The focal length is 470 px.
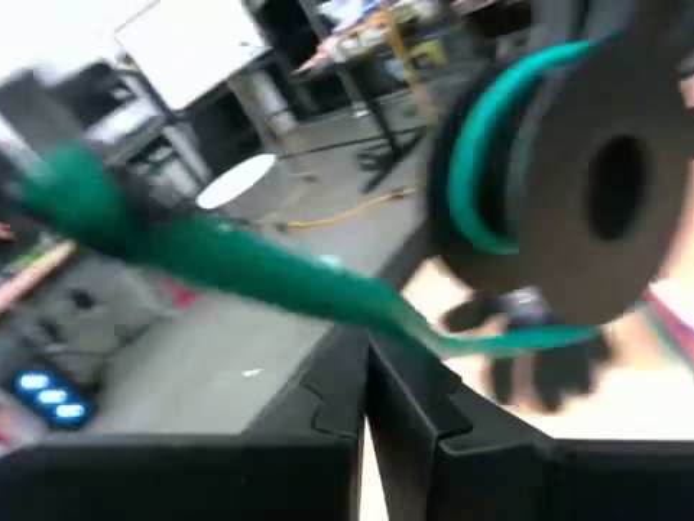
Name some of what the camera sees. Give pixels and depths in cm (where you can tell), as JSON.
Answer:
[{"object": "spool", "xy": [557, 190], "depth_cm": 11.2}, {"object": "free stretch", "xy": [139, 233]}]

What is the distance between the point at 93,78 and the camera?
9.942 feet

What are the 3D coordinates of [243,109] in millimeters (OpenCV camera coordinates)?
(-1020, -1479, 4528)

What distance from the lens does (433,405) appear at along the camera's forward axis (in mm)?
66

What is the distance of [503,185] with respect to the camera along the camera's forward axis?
0.111m

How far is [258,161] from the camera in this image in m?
2.286

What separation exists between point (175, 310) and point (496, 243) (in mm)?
3254

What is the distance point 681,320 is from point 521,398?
5.07 inches

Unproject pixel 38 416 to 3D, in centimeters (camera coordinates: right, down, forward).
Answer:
(-161.2, 81.1, 230.7)

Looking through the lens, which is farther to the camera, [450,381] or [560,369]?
[560,369]

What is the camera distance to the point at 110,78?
10.168ft

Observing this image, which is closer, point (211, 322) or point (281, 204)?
point (211, 322)

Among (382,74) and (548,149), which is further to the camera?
(382,74)

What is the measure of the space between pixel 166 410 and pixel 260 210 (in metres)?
1.980

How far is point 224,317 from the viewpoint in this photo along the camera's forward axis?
2.638 meters

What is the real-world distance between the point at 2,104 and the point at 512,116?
4.023m

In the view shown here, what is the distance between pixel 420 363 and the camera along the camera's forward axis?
0.081 m

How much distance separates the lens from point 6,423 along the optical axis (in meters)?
2.602
